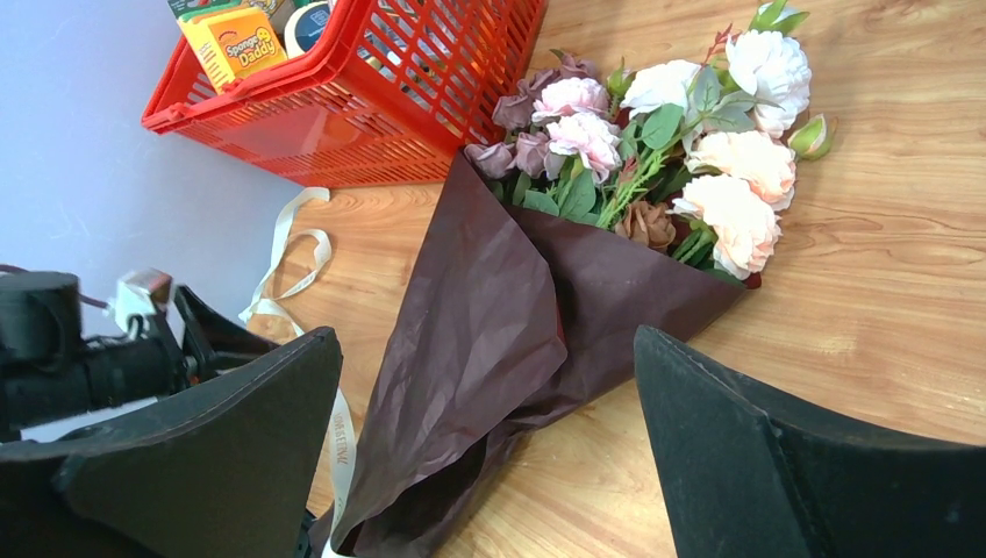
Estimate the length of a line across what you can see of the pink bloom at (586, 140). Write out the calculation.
Real size ≈ 6.6 cm
Edge pixels: (559, 120), (620, 165)
Size in pixels = √((620 − 559)² + (165 − 120)²) = 76 px
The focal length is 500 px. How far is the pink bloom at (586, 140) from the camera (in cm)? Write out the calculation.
Depth = focal length × real size / size in pixels = 500 × 6.6 / 76 = 43.4 cm
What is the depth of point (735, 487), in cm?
8.7
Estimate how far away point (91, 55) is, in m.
0.639
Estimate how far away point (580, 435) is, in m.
0.391
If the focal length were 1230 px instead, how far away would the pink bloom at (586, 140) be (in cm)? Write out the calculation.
Depth = focal length × real size / size in pixels = 1230 × 6.6 / 76 = 106.8 cm
